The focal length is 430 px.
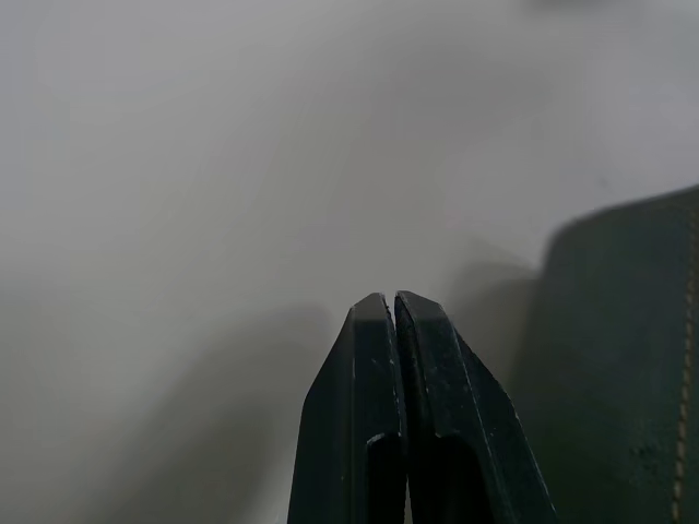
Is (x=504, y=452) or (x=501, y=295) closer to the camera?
(x=504, y=452)

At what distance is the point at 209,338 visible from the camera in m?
0.109

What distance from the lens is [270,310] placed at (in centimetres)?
11.7

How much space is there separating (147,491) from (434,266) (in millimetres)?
96

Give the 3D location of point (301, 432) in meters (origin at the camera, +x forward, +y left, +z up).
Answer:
(0.062, 0.007, -0.024)

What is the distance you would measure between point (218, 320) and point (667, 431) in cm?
10.0

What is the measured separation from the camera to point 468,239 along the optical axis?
0.143 m

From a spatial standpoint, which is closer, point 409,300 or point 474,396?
point 474,396

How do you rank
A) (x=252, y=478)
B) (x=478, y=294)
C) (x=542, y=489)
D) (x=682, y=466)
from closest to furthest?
(x=542, y=489), (x=682, y=466), (x=252, y=478), (x=478, y=294)

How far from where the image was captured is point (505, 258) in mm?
141

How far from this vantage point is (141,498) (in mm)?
92

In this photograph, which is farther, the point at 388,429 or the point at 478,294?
the point at 478,294

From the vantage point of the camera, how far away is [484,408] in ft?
0.204

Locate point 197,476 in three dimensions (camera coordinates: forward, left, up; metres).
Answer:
(0.096, 0.034, -0.047)

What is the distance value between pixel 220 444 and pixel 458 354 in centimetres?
6.2

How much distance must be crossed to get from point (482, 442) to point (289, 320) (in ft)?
0.225

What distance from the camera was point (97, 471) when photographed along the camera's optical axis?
9.2cm

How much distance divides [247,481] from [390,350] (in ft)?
0.171

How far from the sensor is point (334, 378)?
2.71 inches

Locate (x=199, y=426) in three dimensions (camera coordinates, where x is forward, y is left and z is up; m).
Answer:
(0.100, 0.035, -0.038)

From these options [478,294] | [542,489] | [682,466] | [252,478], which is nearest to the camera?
[542,489]

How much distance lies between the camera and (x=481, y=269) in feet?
0.452

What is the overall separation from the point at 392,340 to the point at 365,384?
1.1 cm
